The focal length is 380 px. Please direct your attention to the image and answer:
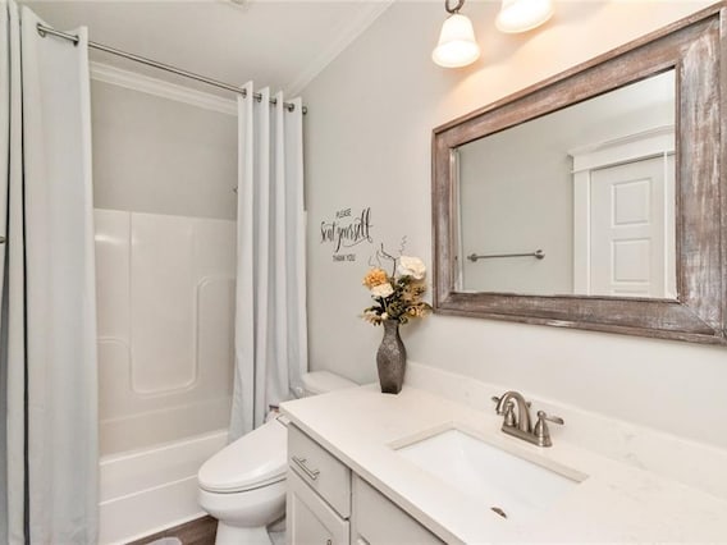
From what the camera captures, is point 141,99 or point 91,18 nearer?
point 91,18

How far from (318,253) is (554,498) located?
5.21ft

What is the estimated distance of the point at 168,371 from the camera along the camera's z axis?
2.25 metres

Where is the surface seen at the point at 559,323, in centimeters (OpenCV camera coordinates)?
(52, 13, 97)

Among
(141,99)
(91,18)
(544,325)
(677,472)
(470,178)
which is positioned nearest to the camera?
(677,472)

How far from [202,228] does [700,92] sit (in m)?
2.32

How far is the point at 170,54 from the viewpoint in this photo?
79.2 inches

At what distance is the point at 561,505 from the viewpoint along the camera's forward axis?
69cm

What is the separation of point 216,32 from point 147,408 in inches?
78.9

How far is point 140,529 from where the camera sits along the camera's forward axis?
74.8 inches

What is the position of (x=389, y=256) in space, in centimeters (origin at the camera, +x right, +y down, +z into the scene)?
(11, -7, 158)

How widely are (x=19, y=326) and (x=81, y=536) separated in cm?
96

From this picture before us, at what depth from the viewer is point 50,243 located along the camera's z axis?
5.47 ft

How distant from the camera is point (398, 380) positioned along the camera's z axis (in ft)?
4.48

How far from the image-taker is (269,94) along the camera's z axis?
7.07 feet

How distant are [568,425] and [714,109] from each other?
77 centimetres

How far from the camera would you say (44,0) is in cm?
167

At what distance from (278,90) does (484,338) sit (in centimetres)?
203

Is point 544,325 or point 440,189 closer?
point 544,325

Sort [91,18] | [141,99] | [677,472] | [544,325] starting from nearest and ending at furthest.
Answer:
1. [677,472]
2. [544,325]
3. [91,18]
4. [141,99]

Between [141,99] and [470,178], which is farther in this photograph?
[141,99]

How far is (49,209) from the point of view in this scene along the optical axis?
1.67 metres

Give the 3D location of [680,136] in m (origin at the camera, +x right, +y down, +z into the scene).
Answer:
(0.67, -0.29, 0.76)
